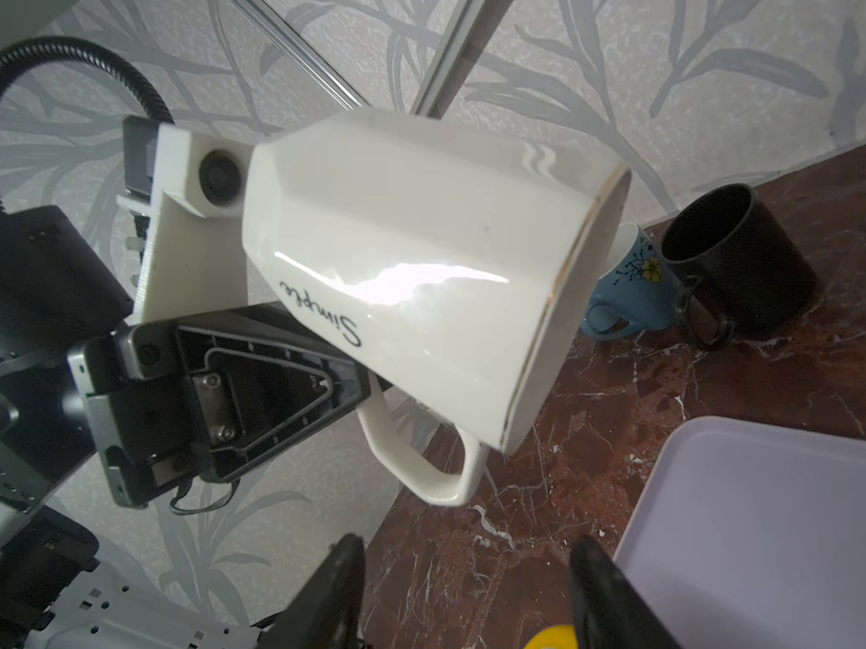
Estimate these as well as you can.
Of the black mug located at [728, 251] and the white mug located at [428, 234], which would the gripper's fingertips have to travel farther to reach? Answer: the black mug
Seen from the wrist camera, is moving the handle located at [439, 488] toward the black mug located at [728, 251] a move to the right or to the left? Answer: right
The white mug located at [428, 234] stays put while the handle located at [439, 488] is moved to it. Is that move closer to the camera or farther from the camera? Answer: closer
